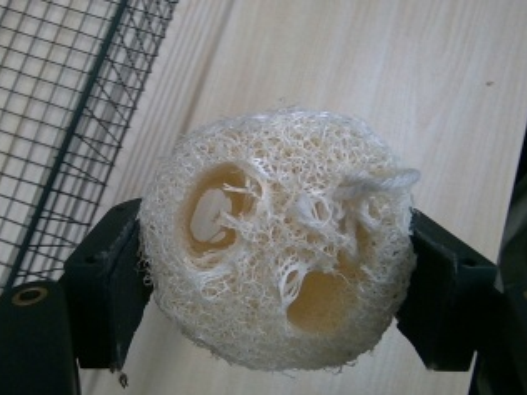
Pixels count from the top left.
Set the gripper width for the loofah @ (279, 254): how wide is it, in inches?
2.3 in
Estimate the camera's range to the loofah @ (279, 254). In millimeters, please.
77 mm
